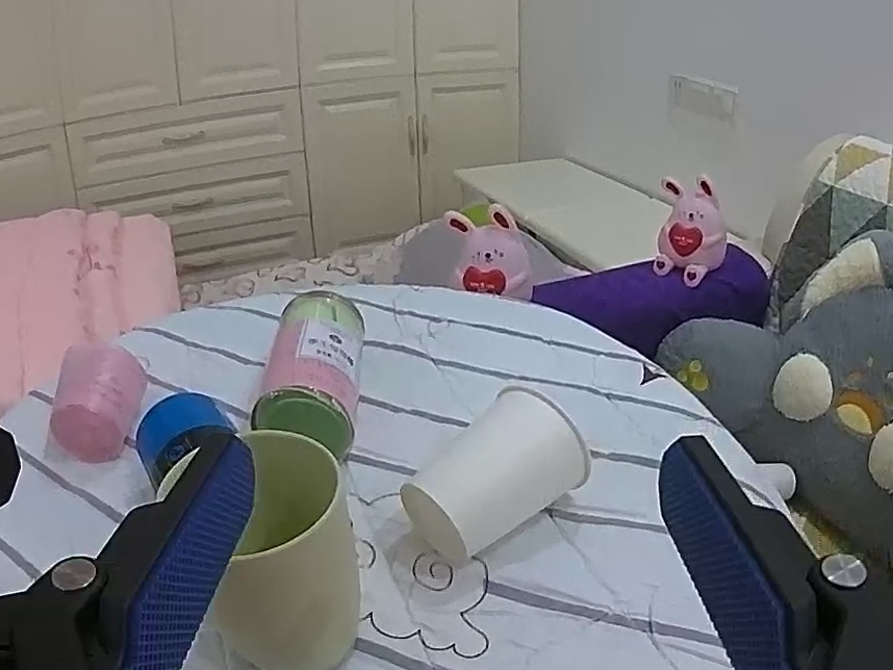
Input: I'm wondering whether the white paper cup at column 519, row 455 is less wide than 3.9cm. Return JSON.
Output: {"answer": false}
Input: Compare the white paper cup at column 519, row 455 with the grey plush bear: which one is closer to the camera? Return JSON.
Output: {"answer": "white paper cup"}
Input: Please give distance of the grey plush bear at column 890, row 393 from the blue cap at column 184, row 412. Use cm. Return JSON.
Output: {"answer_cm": 75.1}
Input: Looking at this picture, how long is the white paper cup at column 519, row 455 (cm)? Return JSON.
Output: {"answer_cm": 10.0}
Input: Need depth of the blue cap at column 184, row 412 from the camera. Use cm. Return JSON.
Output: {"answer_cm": 34.8}
